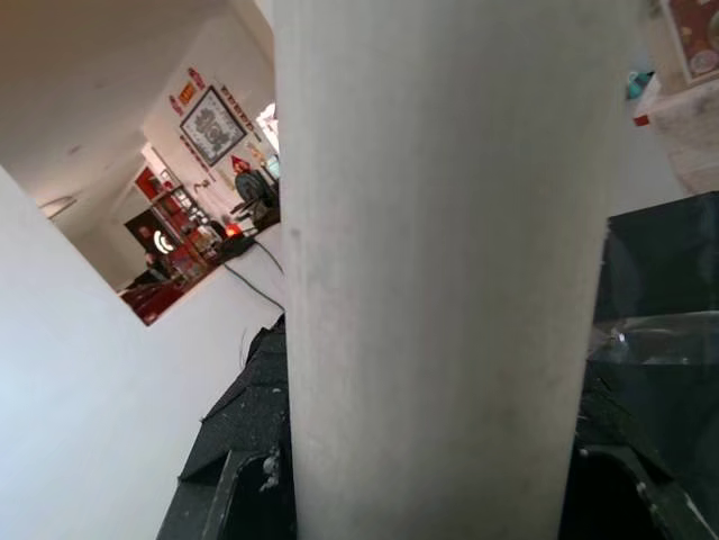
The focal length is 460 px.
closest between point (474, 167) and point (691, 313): point (474, 167)
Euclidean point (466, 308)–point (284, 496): 3.6 cm
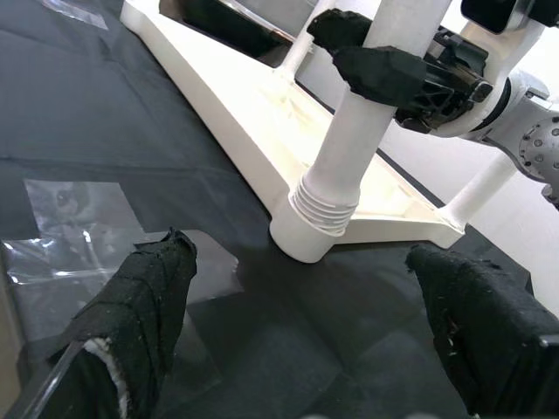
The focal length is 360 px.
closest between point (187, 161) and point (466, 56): point (466, 56)
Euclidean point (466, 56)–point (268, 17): 78.8 cm
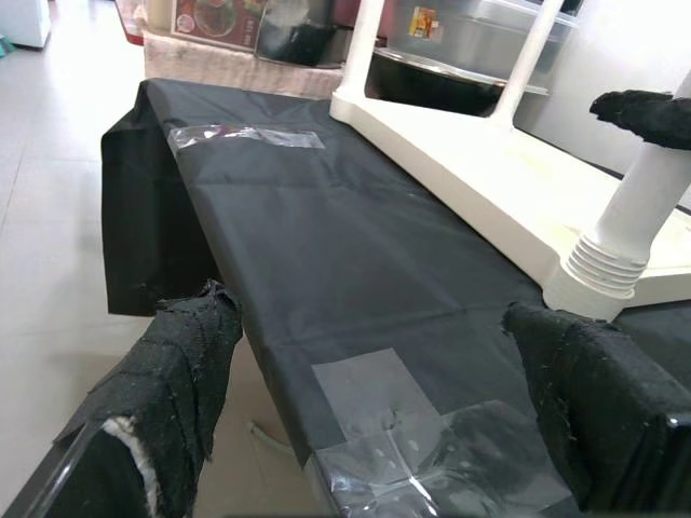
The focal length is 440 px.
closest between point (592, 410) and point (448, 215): point (592, 410)
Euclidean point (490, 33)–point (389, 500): 88.7 cm
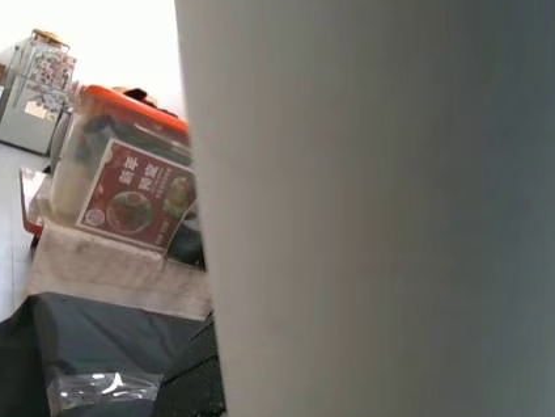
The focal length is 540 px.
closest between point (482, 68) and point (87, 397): point (482, 68)
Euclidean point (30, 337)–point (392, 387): 69.9 cm
